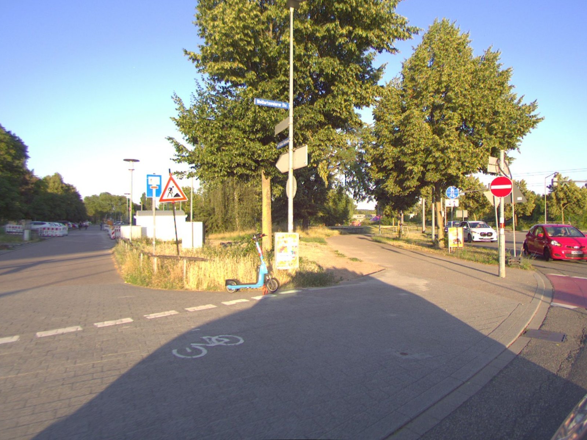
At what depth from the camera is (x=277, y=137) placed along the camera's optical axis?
37.7ft

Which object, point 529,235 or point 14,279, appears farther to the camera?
point 529,235

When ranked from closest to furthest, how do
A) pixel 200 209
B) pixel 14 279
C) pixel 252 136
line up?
1. pixel 14 279
2. pixel 252 136
3. pixel 200 209

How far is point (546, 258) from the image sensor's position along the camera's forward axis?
47.5 ft

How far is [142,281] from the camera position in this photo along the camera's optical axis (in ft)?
31.0

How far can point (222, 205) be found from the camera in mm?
33740

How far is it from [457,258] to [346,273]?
6.23 meters

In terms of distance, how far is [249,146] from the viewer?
36.8ft

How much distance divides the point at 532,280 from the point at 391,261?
4557mm

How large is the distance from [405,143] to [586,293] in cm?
1179

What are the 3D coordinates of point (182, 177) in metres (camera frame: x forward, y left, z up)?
(11.57, 3.50, 1.28)

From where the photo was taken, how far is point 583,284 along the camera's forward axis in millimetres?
8641

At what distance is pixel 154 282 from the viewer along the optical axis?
9.28 meters

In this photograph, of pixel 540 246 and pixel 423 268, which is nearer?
pixel 423 268

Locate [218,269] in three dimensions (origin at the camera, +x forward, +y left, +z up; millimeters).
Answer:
(8864, 1807, -1154)

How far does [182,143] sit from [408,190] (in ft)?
38.8

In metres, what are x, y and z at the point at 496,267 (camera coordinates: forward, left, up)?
(11.70, -6.61, -1.49)

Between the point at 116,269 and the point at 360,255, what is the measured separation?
29.9ft

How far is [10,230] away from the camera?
40932 mm

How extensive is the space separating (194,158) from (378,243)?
14265 millimetres

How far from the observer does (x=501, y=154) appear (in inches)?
689

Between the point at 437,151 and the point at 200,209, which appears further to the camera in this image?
the point at 200,209

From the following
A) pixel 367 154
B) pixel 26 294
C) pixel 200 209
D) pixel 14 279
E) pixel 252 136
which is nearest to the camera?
pixel 26 294
